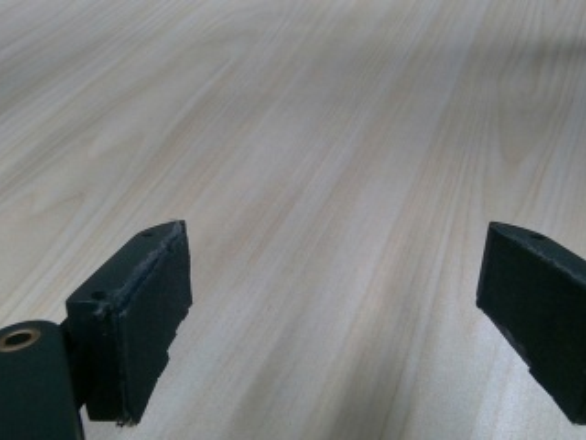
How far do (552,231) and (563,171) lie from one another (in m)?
0.036

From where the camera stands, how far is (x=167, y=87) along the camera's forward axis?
0.725 ft

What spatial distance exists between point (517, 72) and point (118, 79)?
0.223 m

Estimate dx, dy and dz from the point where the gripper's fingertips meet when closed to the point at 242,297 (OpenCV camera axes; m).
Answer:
(-0.031, 0.022, 0.036)

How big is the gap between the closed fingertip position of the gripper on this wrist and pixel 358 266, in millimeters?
44

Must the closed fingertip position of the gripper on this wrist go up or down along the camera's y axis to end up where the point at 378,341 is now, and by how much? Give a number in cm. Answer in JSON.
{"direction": "down", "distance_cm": 3.5}

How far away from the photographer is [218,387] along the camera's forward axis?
13.2cm

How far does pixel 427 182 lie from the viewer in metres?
0.176

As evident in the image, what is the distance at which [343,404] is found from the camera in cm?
12.7

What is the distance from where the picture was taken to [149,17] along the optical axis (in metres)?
0.264

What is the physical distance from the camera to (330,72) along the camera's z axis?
0.730 feet

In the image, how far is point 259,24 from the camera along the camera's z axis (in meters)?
0.253

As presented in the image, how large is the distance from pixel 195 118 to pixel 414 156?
0.112 meters

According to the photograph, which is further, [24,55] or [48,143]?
[24,55]

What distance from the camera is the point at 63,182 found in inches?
7.29

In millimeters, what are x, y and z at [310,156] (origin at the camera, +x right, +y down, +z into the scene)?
(8, -30, 187)

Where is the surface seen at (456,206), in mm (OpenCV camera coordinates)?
(70, -6, 168)

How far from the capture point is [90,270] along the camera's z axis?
0.519 feet

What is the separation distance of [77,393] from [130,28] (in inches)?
10.00

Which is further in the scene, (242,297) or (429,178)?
(429,178)

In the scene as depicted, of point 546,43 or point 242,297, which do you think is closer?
point 242,297

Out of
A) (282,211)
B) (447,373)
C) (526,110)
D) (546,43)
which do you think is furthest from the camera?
(546,43)

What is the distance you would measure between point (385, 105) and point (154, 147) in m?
0.118

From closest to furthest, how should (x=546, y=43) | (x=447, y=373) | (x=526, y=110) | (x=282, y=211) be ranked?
1. (x=447, y=373)
2. (x=282, y=211)
3. (x=526, y=110)
4. (x=546, y=43)

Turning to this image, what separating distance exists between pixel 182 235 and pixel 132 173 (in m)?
0.110

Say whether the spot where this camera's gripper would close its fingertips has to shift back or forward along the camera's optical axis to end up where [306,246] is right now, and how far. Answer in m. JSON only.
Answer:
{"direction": "forward", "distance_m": 0.047}

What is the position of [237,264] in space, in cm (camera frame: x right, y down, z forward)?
(-2.2, 1.8, 15.7)
